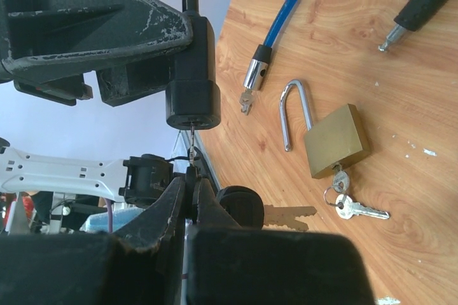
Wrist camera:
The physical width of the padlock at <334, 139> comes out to 5.3 centimeters.
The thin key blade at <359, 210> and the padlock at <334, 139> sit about 5.9 centimeters from each other.
